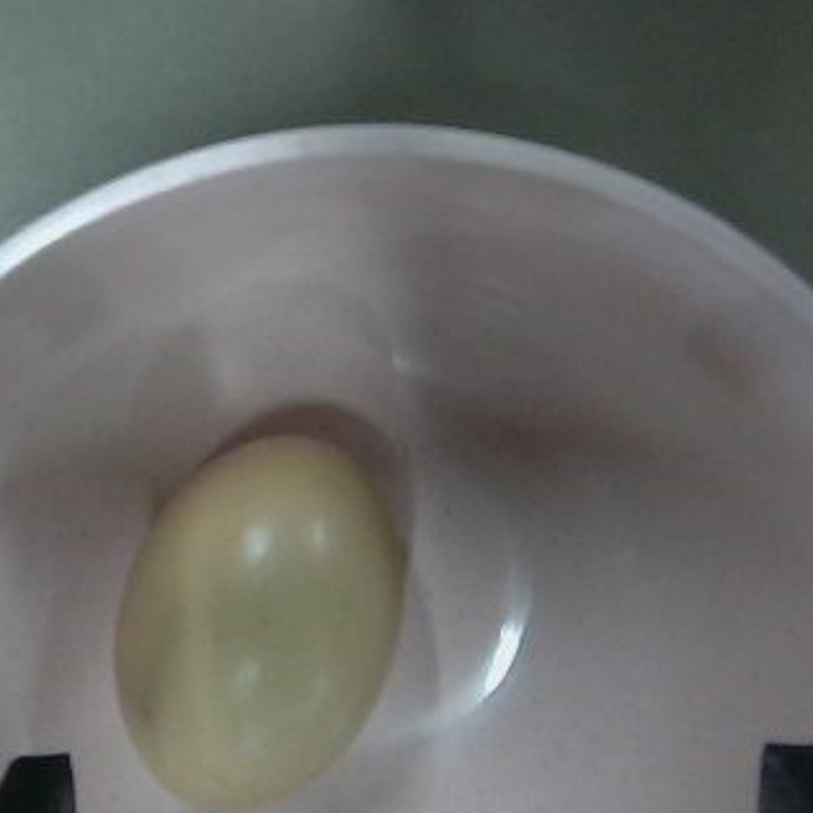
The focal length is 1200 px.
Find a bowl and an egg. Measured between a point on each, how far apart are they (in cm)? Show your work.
Bowl: at (685, 522), depth ~ 18.5 cm
Egg: at (261, 602), depth ~ 17.9 cm
Difference in the image plane ~ 6.6 cm
Depth difference = 18.5 - 17.9 = 0.6 cm
Straight-line distance = sqrt(difference in the image plane**2 + depth difference**2) = sqrt(6.6**2 + 0.6**2) = 6.6 cm
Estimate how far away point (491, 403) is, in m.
0.196
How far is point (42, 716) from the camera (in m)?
0.191
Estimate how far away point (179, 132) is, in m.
0.201
